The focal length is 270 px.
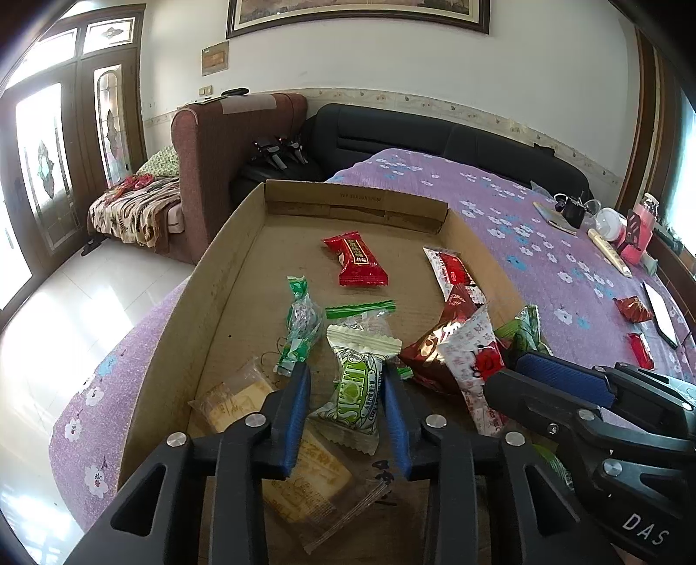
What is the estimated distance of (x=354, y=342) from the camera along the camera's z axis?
116mm

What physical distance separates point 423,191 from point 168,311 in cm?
38.6

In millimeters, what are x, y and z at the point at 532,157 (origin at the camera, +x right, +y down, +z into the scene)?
(1087, -822, 1093)

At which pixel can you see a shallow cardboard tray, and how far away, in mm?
(226,261), 172 mm

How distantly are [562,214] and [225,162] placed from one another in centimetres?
131.7

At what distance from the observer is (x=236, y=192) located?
118.2cm

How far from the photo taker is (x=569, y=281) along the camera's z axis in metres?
0.25

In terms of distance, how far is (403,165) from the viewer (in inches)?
19.60

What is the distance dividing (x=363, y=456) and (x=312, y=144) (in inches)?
65.87

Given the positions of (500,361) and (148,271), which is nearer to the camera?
(500,361)

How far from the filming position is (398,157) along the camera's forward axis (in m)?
0.55

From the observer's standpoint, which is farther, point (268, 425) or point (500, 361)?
point (500, 361)

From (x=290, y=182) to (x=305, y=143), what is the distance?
1.48 metres

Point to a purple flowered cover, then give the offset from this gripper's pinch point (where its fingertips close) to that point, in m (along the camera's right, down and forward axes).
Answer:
[544, 226], offset (0.365, -0.169, 0.241)

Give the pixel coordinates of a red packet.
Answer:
(359,258)

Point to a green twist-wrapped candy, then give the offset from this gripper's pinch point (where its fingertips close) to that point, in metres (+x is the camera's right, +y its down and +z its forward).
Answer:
[298, 325], offset (-0.024, -0.021, 0.006)

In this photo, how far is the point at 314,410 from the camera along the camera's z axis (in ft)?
0.40

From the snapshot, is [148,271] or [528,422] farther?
[148,271]

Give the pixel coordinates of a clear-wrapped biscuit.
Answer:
(305, 473)

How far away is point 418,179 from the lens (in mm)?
439

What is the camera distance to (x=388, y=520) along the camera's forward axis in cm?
8.4

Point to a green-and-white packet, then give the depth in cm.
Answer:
[355,382], 10.7 cm

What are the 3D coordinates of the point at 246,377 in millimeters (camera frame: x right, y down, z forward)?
(-47, 37, 118)
